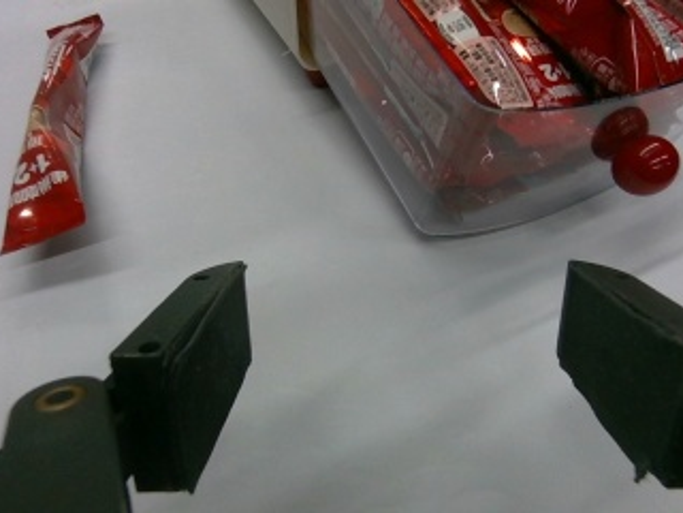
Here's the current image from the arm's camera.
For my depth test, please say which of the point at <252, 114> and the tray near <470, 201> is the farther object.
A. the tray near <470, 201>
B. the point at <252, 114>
B. the point at <252, 114>
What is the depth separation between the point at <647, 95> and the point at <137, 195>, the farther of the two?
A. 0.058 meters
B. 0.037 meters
A. 0.058 meters
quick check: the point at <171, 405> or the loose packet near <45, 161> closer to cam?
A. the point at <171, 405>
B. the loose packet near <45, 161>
A. the point at <171, 405>
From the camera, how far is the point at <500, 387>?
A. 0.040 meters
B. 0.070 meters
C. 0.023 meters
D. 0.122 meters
D. 0.122 meters
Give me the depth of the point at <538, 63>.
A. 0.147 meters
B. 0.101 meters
A. 0.147 meters
